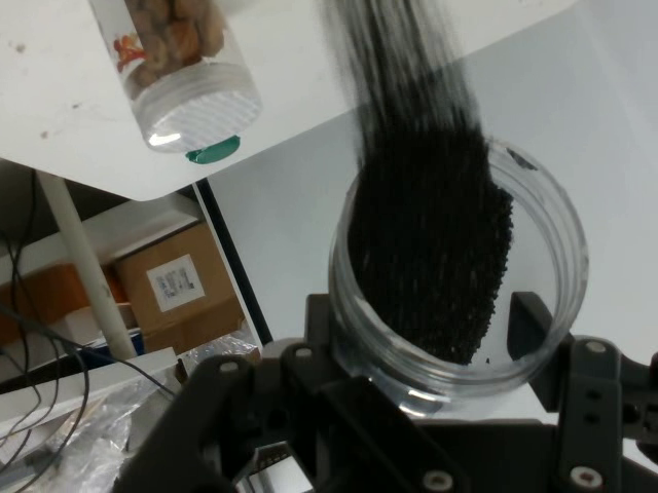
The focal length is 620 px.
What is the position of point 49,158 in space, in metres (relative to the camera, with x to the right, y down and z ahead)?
(-0.254, -0.079, 0.570)

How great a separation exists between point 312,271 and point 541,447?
0.83 metres

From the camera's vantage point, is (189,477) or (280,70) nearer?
(189,477)

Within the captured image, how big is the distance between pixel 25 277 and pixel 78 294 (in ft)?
0.36

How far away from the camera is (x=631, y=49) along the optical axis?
84.0 cm

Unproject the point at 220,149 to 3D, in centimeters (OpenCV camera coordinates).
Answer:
(-7.5, -6.6, 42.6)

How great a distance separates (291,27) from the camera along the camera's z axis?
0.52 m

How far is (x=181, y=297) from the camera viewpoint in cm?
128.6

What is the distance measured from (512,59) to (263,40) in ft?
1.53

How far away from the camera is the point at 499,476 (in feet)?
0.34

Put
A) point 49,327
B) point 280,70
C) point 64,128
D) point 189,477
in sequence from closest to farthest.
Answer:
point 189,477, point 64,128, point 280,70, point 49,327

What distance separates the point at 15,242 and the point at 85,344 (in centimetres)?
31.1

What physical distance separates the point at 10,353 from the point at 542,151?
1.01 meters

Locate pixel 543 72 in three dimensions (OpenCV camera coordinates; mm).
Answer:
(292, -238, 857)

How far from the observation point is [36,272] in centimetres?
117.2

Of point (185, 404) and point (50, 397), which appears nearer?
point (185, 404)

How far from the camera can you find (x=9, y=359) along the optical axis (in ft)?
3.88

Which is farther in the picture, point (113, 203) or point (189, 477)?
point (113, 203)

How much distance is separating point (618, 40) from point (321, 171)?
17.43 inches

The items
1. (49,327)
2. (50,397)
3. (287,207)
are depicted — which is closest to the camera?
(50,397)

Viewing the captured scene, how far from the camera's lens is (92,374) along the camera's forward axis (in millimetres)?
898

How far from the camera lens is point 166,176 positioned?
2.414 feet

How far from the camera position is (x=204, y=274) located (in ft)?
4.21
